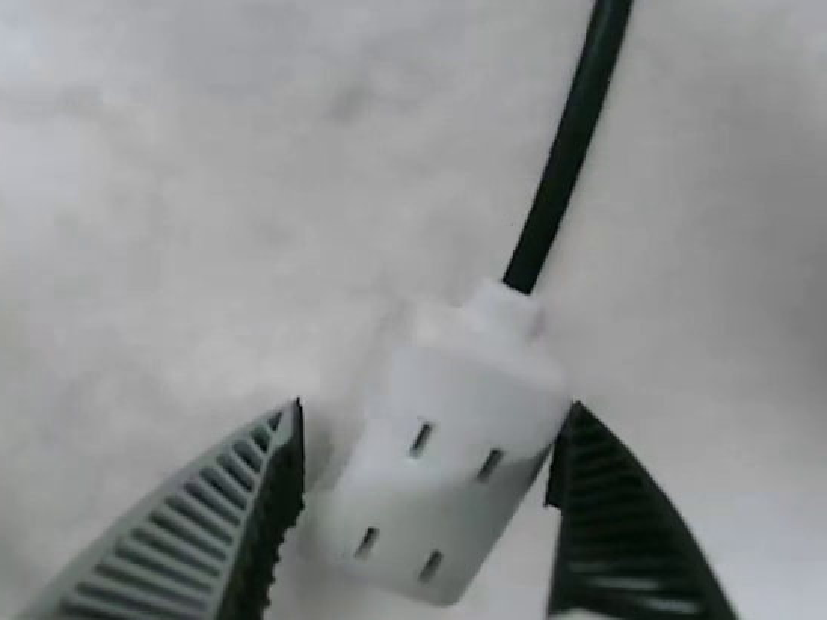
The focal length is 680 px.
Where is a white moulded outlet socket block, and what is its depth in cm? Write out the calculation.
Pixel: (467, 405)
Opposite edges: (370, 582), (525, 296)
Apparent size = √((525 - 370)² + (582 - 296)²) = 325 px
Actual size ≈ 5.7 cm
Depth = focal length · actual size / apparent size = 680 · 5.7 / 325 = 11.9 cm
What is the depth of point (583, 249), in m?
0.117
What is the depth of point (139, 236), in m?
0.120
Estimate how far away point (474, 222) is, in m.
0.116
